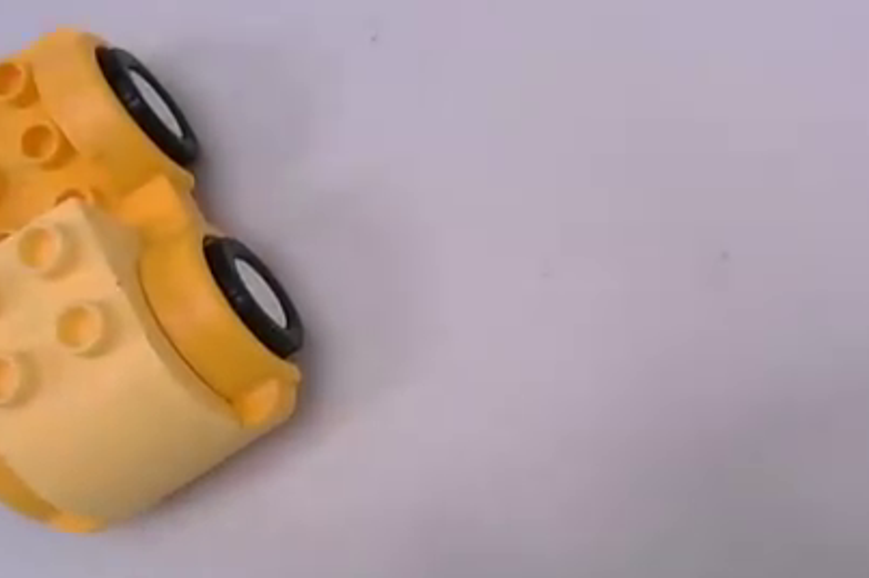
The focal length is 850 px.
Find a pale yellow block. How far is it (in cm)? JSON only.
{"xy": [98, 417], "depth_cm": 14.2}
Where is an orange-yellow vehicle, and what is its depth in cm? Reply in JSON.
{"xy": [121, 337], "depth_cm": 14.1}
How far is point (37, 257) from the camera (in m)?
0.143
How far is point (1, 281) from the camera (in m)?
0.144
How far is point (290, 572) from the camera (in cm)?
17.1
